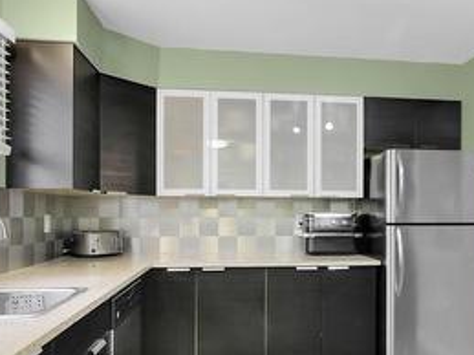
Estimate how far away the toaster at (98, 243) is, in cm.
281.4
